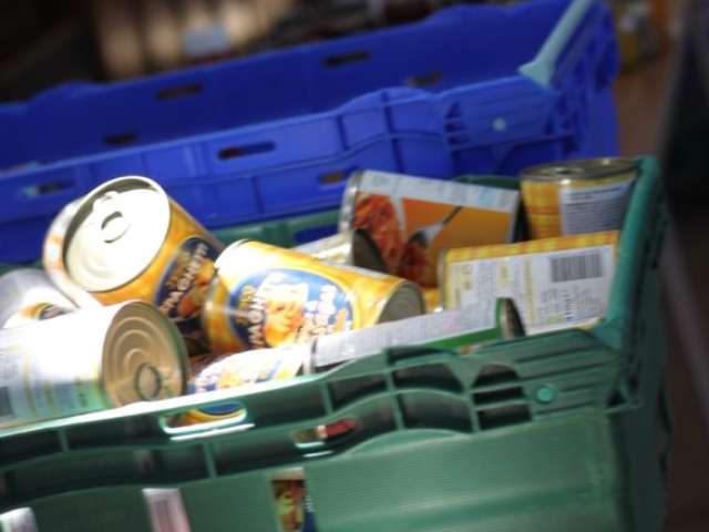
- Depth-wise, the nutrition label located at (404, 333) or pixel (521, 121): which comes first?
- That's the nutrition label located at (404, 333).
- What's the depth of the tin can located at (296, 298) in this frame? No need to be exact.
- It's about 0.96m away.
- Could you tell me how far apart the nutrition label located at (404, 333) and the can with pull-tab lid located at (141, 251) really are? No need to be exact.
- Best guess: 0.19m.
